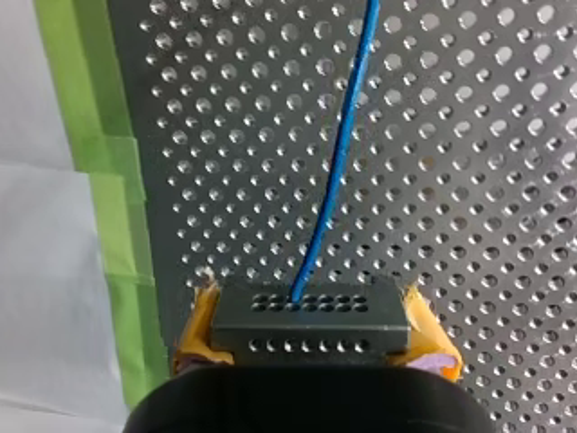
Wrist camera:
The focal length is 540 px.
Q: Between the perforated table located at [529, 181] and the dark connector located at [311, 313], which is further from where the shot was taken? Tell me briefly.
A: Looks like the perforated table.
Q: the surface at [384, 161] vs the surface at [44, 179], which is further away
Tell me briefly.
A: The surface at [44, 179], by depth.
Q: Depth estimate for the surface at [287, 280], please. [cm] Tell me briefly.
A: Estimated at 38.5 centimetres.
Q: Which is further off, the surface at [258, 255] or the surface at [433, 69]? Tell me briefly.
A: Looks like the surface at [258, 255].
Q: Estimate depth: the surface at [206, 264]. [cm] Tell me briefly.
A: Somewhere near 39.6 centimetres.
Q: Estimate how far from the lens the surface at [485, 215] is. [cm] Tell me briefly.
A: I'd estimate 33.4 centimetres.
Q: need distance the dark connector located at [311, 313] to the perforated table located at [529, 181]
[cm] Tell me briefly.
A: Just about 25.0 centimetres.
